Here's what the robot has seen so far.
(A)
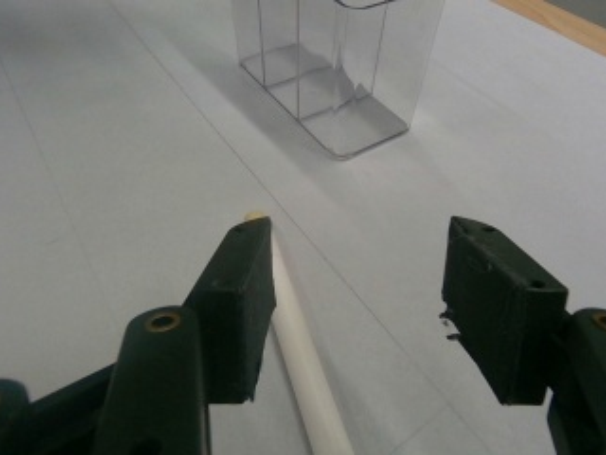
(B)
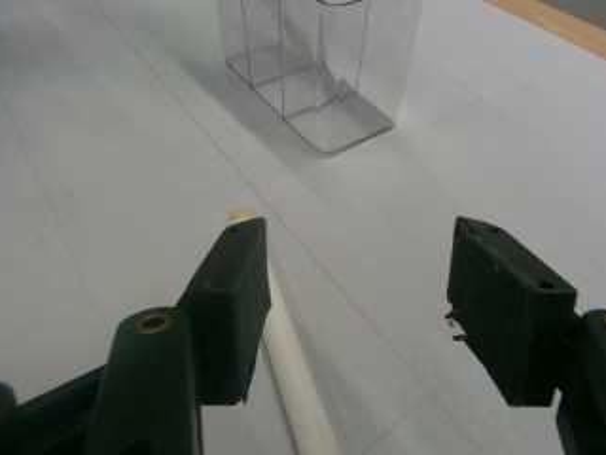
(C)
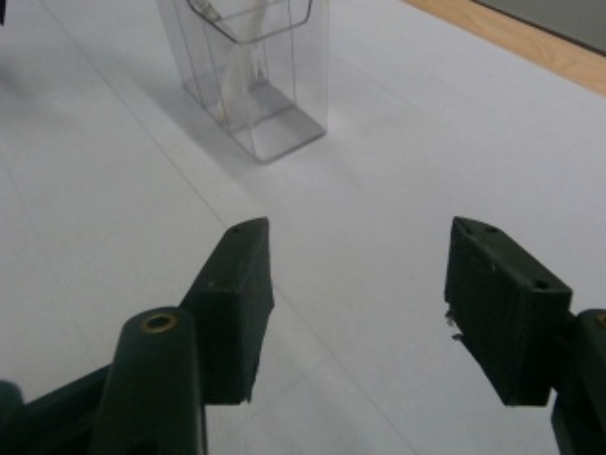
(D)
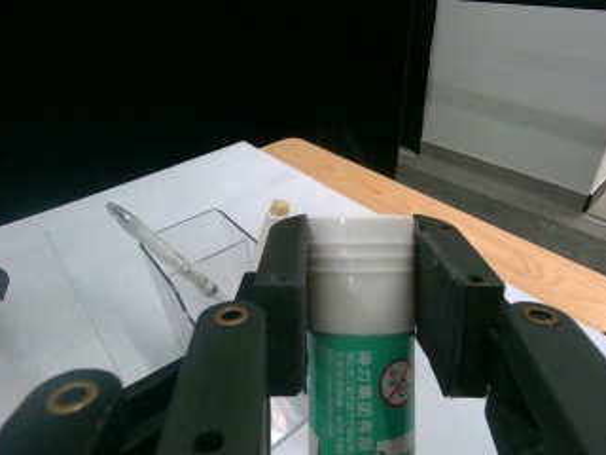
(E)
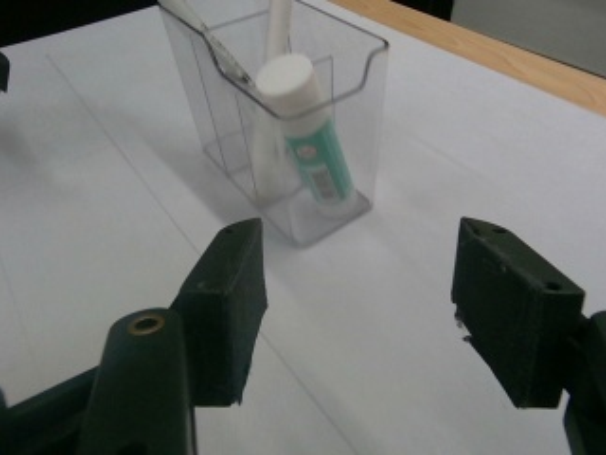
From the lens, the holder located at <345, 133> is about 8 inches away.
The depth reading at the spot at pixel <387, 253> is 9 inches.
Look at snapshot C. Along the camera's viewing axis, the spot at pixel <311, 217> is 10 inches out.
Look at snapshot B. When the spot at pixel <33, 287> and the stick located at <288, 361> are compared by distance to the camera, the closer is the stick located at <288, 361>.
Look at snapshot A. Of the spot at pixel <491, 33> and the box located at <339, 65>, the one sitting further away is the spot at pixel <491, 33>.
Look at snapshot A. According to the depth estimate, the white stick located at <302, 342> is 6 inches from the camera.
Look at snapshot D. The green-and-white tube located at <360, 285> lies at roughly 3 inches from the camera.
